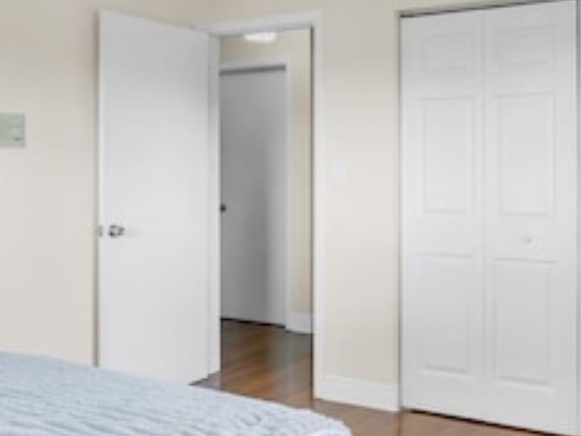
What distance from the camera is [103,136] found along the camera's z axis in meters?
3.85

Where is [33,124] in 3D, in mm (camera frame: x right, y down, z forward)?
(-1195, -449, 3618)

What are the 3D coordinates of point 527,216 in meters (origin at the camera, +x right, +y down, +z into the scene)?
(1.13, -0.01, 3.49)

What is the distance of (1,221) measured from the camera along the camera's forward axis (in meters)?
3.48

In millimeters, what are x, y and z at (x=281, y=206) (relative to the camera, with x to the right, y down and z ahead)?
(-54, -100, 6077)

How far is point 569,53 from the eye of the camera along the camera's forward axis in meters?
3.33

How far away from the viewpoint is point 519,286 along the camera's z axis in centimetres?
354

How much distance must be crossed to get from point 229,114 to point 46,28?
9.04 feet

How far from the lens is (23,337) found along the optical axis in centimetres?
357

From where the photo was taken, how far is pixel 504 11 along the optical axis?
3513 millimetres

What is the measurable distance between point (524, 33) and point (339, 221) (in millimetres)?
1371

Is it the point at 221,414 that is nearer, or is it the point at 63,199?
the point at 221,414

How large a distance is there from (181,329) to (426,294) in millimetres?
1400

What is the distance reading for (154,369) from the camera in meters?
4.12

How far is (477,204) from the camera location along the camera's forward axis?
3.63 m

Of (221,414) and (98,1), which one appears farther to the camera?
(98,1)

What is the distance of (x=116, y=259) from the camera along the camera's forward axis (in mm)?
3930

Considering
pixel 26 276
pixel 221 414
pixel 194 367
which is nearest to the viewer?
pixel 221 414

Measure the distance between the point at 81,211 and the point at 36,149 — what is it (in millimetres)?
389

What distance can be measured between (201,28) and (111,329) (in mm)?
1822

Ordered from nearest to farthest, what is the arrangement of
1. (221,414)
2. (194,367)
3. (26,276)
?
(221,414)
(26,276)
(194,367)

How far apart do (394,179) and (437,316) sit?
2.42 feet
